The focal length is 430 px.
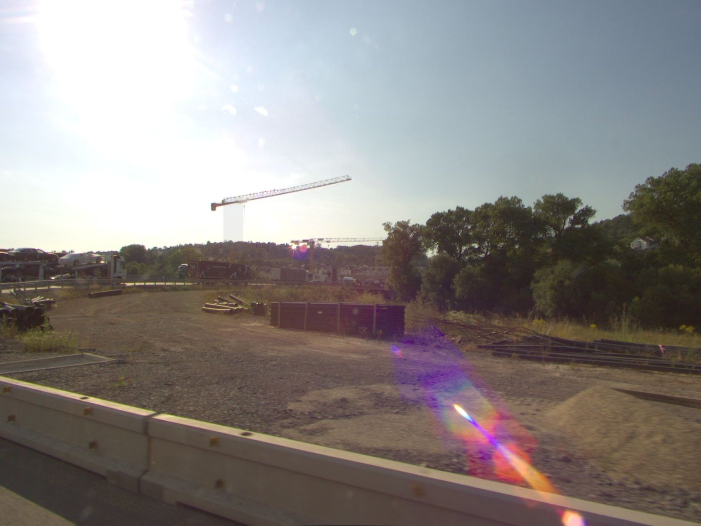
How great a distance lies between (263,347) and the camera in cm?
1190

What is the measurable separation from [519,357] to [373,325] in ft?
17.1

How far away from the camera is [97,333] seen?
14.9 metres

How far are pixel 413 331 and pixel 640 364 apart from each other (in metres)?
7.82

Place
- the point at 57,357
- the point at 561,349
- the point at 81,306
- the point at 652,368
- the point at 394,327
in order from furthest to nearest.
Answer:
1. the point at 81,306
2. the point at 394,327
3. the point at 561,349
4. the point at 652,368
5. the point at 57,357

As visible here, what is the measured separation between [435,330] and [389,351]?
4.78m

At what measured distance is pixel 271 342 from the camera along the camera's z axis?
42.5 feet

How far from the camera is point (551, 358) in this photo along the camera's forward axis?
410 inches

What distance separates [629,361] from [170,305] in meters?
34.3

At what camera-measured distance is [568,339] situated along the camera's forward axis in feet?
48.1

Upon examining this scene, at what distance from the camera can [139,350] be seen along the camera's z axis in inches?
421

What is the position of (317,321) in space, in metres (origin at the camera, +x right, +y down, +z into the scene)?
(-1.26, 2.17, 16.38)

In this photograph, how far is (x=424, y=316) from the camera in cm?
1647

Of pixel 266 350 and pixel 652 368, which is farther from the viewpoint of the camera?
pixel 266 350

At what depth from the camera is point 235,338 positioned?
44.5 feet

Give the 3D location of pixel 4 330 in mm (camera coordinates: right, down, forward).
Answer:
(-10604, 1996, 12908)

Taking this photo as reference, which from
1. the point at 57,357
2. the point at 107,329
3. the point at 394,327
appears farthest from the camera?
the point at 107,329

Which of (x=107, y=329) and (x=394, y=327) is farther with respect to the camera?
(x=107, y=329)

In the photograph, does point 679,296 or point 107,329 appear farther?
point 679,296

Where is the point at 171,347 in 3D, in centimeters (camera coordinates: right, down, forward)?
(-487, 221, 1154)

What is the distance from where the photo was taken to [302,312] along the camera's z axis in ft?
55.6

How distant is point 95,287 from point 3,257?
32.8 ft

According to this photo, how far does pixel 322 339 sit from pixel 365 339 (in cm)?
140
